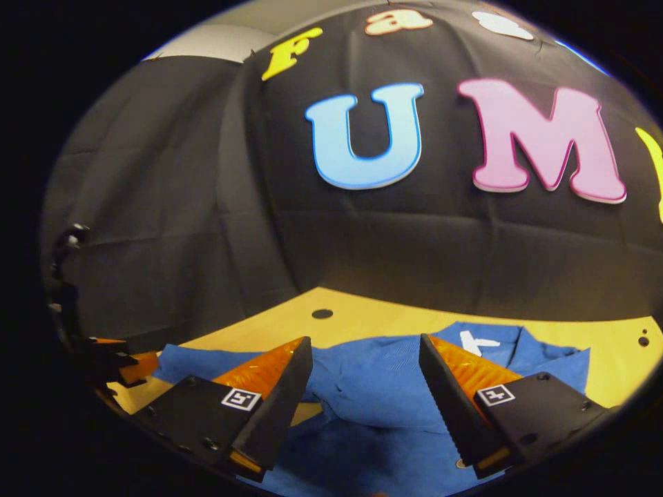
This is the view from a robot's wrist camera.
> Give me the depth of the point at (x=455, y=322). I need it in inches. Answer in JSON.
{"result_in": 15.6}
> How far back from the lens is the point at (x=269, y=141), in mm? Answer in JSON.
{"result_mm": 633}
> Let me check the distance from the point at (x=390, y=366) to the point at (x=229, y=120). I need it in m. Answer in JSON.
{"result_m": 0.965}
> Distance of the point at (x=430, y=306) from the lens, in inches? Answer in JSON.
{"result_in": 19.5}
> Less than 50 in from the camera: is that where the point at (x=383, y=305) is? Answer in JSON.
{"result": true}
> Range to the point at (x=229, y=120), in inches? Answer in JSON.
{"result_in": 25.0}
